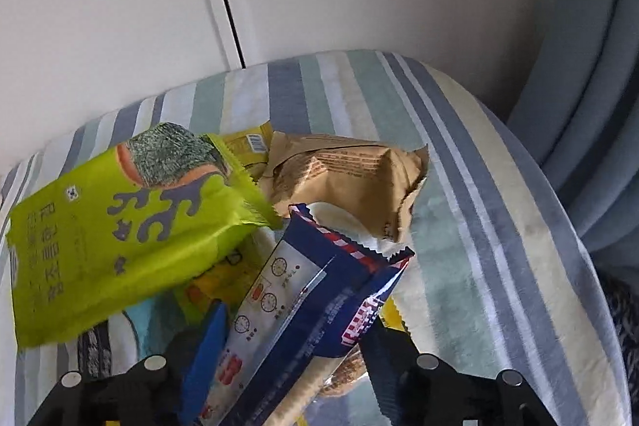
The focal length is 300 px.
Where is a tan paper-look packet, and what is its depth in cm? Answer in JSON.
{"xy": [341, 180], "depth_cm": 15.3}
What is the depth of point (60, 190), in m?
0.117
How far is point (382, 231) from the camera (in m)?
0.149
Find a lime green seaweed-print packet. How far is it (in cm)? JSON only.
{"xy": [118, 243], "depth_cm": 10.7}
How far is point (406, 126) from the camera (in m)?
0.208
